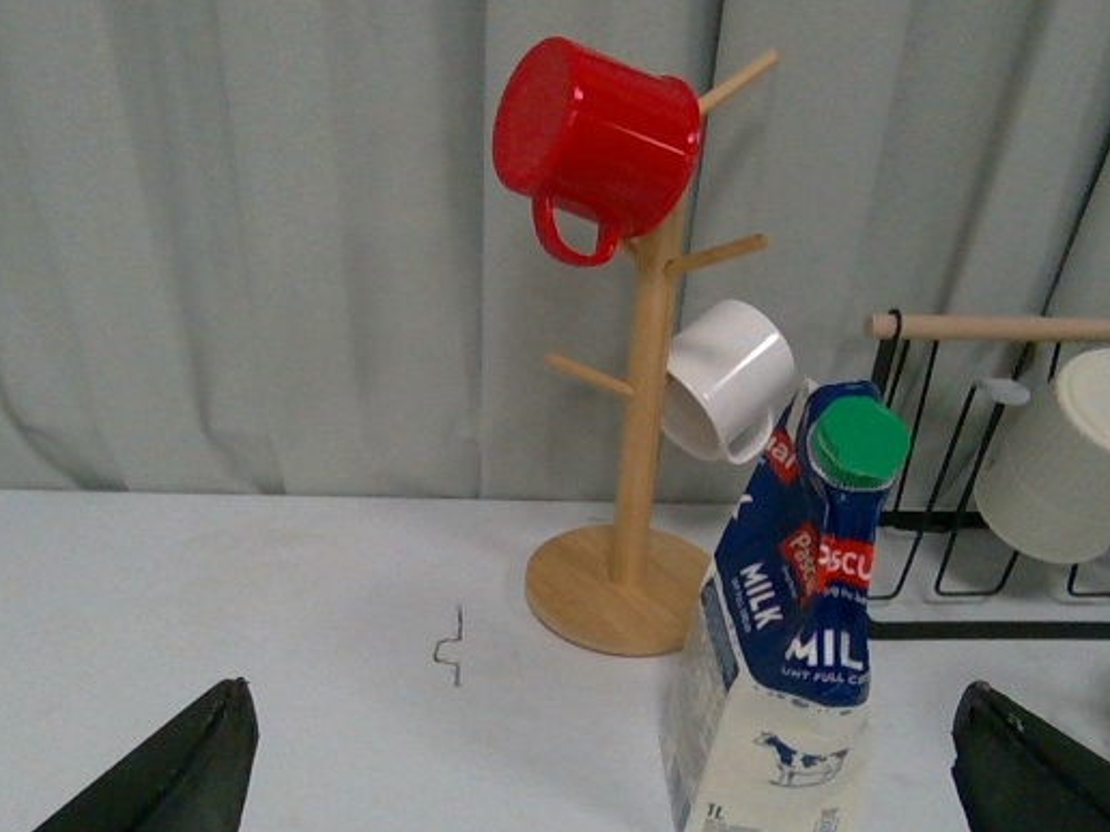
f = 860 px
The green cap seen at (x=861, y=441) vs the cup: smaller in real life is the green cap.
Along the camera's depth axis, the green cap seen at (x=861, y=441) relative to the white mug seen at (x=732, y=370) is closer.
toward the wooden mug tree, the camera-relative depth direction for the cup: farther
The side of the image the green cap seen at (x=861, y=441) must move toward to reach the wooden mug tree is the left.
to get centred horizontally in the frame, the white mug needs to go left.
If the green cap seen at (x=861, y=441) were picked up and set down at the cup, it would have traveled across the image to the left.
